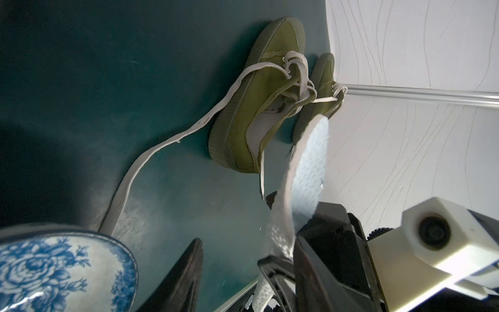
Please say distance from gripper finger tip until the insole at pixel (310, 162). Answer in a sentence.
The separation between the fingertips and the insole at pixel (310, 162) measures 6.0 centimeters.
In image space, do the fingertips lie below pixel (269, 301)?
No.
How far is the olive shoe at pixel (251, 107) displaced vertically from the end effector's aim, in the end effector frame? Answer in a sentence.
In the gripper frame, the olive shoe at pixel (251, 107)'s up/down displacement from the approach line is 3.7 centimeters up.
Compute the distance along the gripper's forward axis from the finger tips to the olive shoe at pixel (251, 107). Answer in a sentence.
The along-axis distance from the fingertips to the olive shoe at pixel (251, 107) works out to 14.8 centimeters.
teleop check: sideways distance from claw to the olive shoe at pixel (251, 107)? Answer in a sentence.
Seen from the wrist camera, the olive shoe at pixel (251, 107) is offset from the fingertips by 0.5 centimeters to the right.
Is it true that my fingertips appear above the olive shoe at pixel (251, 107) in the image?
No.
